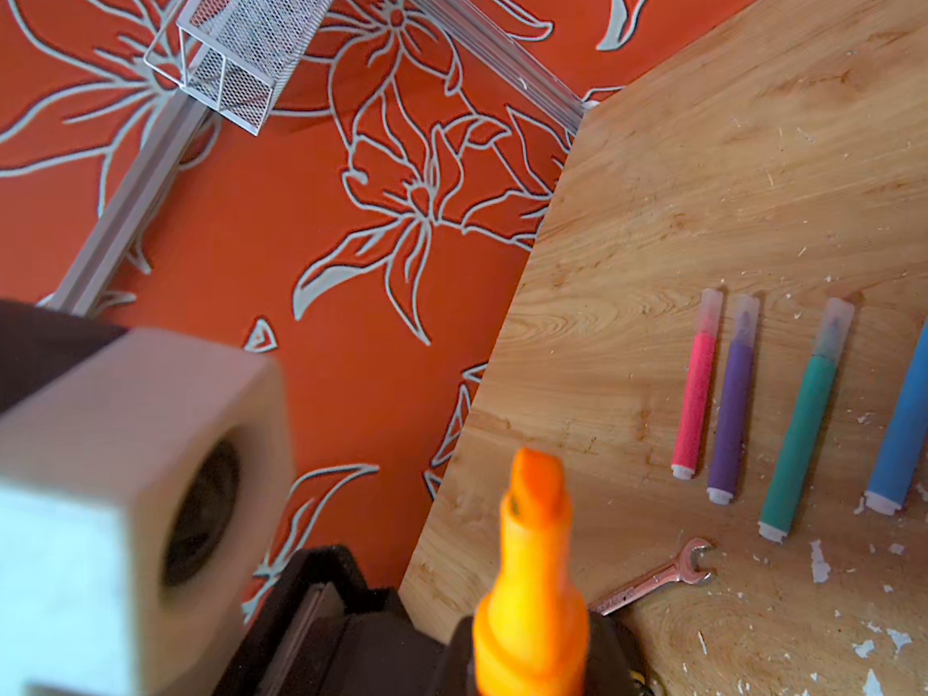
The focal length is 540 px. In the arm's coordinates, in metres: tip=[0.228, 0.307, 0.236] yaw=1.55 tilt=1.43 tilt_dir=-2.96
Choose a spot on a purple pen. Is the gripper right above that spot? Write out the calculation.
Purple pen: pixel (730, 399)
Where the gripper would land: (526, 641)
Offset right in the picture ≈ -0.053 m, after correcting for the viewing angle (in raw pixels, the point is right of the landing spot)
Offset up in the picture ≈ 0.198 m
Picture right, in the arm's axes = (cos(yaw), sin(yaw)) = (cos(1.55), sin(1.55)) = (0.021, 1.000)
Picture up, in the arm's axes = (-sin(yaw), cos(yaw)) = (-1.000, 0.021)
Move = offset right × picture right + offset up × picture up = -0.053 × (0.021, 1.000) + 0.198 × (-1.000, 0.021) = (-0.199, -0.049) m
New position = tip + move = (0.228, 0.307) + (-0.199, -0.049) = (0.029, 0.258) m
Distance to move = √((-0.199)² + (-0.049)²) = 0.205 m
Lined up (within 0.02 m)? 0.205 ≥ 0.02, so no
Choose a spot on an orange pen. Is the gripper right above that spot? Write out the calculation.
Orange pen: pixel (530, 617)
Where the gripper would land: (526, 641)
Offset right in the picture ≈ 0.025 m
Offset up in the picture ≈ -0.009 m, after correcting for the viewing angle (in raw pixels, the point is above the landing spot)
Picture right, in the arm's axes = (cos(yaw), sin(yaw)) = (cos(1.55), sin(1.55)) = (0.021, 1.000)
Picture up, in the arm's axes = (-sin(yaw), cos(yaw)) = (-1.000, 0.021)
Move = offset right × picture right + offset up × picture up = 0.025 × (0.021, 1.000) + (-0.009) × (-1.000, 0.021) = (0.010, 0.025) m
New position = tip + move = (0.228, 0.307) + (0.010, 0.025) = (0.238, 0.332) m
Distance to move = √(0.010² + 0.025²) = 0.027 m
Lined up (within 0.02 m)? 0.027 ≥ 0.02, so no
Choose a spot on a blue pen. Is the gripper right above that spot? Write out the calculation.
Blue pen: pixel (917, 391)
Where the gripper would land: (526, 641)
Offset right in the picture ≈ 0.037 m
Offset up in the picture ≈ 0.138 m
Picture right, in the arm's axes = (cos(yaw), sin(yaw)) = (cos(1.55), sin(1.55)) = (0.021, 1.000)
Picture up, in the arm's axes = (-sin(yaw), cos(yaw)) = (-1.000, 0.021)
Move = offset right × picture right + offset up × picture up = 0.037 × (0.021, 1.000) + 0.138 × (-1.000, 0.021) = (-0.137, 0.040) m
New position = tip + move = (0.228, 0.307) + (-0.137, 0.040) = (0.091, 0.347) m
Distance to move = √((-0.137)² + 0.040²) = 0.143 m
Lined up (within 0.02 m)? 0.143 ≥ 0.02, so no
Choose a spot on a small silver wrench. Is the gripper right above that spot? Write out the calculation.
Small silver wrench: pixel (656, 579)
Where the gripper would land: (526, 641)
Offset right in the picture ≈ -0.147 m, after correcting for the viewing angle (in raw pixels, the point is right of the landing spot)
Offset up in the picture ≈ 0.126 m
Picture right, in the arm's axes = (cos(yaw), sin(yaw)) = (cos(1.55), sin(1.55)) = (0.021, 1.000)
Picture up, in the arm's axes = (-sin(yaw), cos(yaw)) = (-1.000, 0.021)
Move = offset right × picture right + offset up × picture up = -0.147 × (0.021, 1.000) + 0.126 × (-1.000, 0.021) = (-0.129, -0.144) m
New position = tip + move = (0.228, 0.307) + (-0.129, -0.144) = (0.099, 0.163) m
Distance to move = √((-0.129)² + (-0.144)²) = 0.193 m
Lined up (within 0.02 m)? 0.193 ≥ 0.02, so no
